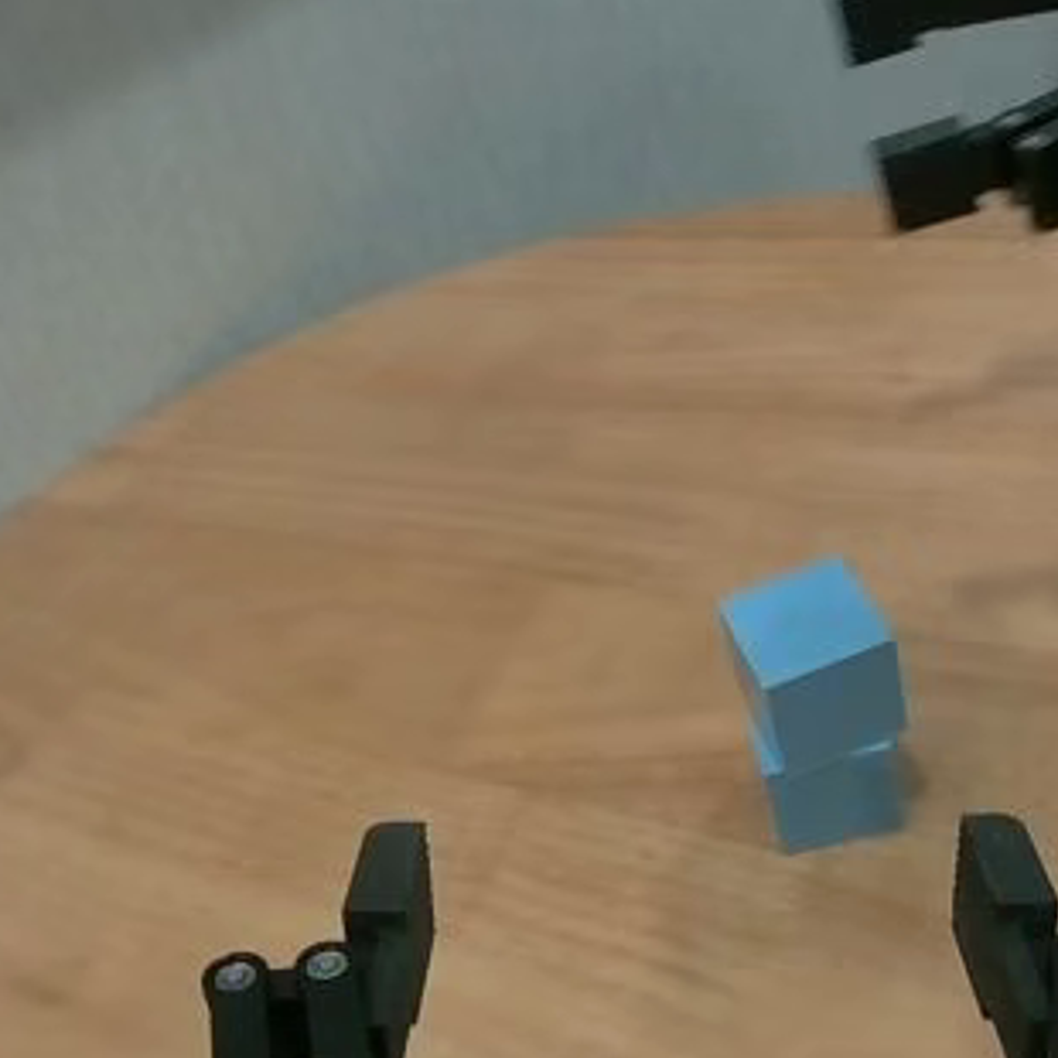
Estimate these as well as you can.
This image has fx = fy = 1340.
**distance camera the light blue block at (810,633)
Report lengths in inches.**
About 11 inches from the camera.

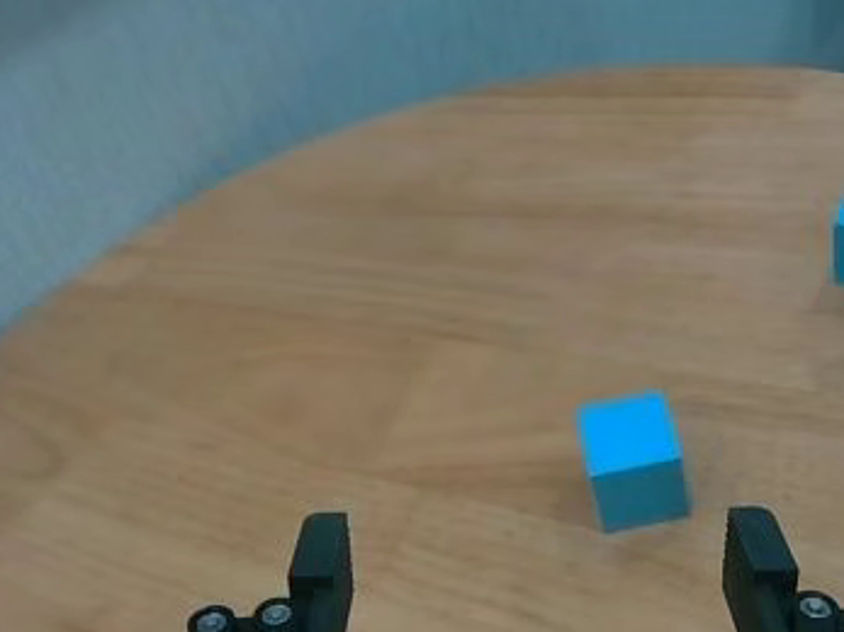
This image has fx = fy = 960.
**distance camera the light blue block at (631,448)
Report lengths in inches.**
About 12 inches from the camera.

